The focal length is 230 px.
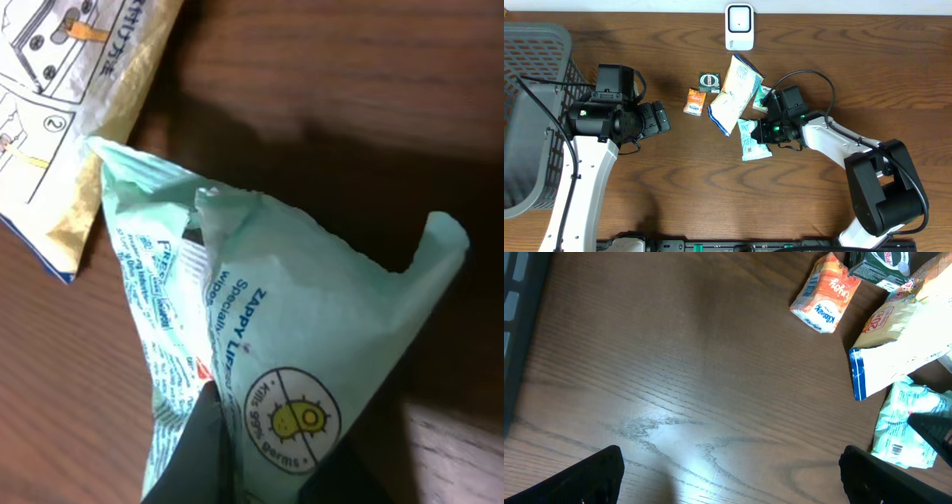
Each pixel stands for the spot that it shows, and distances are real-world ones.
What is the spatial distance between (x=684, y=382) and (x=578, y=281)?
0.519ft

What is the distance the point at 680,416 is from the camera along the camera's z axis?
0.282 m

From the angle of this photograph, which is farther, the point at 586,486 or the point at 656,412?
the point at 656,412

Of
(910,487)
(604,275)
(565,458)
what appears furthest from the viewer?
(565,458)

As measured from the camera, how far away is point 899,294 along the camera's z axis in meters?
0.262

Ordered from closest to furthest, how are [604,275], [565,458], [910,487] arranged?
[910,487], [604,275], [565,458]

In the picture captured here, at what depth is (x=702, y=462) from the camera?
29.5 centimetres

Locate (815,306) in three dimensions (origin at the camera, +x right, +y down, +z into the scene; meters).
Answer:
(0.093, -0.077, 0.245)

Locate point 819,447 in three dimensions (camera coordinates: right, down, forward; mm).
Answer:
(124, 94, 312)

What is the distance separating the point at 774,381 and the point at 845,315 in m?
0.123

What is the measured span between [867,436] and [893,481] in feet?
0.972

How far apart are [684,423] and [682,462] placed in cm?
5.3

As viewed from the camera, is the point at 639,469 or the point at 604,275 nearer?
the point at 604,275

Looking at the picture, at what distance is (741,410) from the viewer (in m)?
0.290

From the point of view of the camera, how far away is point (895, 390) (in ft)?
0.993

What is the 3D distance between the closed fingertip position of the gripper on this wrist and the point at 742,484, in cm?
24.0

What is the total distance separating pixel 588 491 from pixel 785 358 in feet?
0.819

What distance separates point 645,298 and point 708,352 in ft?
0.304

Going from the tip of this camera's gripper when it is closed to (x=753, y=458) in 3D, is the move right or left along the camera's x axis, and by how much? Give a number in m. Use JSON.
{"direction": "right", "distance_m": 0.033}

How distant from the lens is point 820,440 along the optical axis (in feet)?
1.017

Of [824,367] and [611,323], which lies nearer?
[611,323]

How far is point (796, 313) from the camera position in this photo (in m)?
0.265

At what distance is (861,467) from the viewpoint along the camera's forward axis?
0.081 metres

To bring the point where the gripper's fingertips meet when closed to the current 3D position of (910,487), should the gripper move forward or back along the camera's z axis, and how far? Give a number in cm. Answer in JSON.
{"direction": "back", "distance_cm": 3.5}

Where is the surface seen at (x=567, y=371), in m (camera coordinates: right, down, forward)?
(-0.186, -0.007, 0.258)

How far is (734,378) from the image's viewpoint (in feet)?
0.927

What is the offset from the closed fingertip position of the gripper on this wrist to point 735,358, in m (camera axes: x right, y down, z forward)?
(0.008, -0.058, 0.183)
